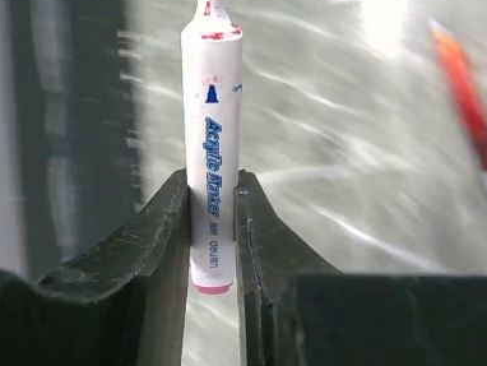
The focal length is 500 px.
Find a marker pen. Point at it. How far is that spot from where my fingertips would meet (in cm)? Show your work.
Where the fingertips would meet: at (213, 183), depth: about 14.9 cm
Marker pen: at (212, 37), depth: about 11.3 cm
Ahead = object depth - fingertip depth = 11.3 - 14.9 = -3.6 cm
Right of the fingertips: about 0.1 cm
Down from the fingertips: about -3.7 cm
Total distance = sqrt(ahead^2 + right^2 + down^2) = sqrt((-3.6)^2 + 0.1^2 + (-3.7)^2) = 5.2 cm
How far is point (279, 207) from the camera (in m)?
0.244
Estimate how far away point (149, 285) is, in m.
0.070
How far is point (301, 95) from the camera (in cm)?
23.5
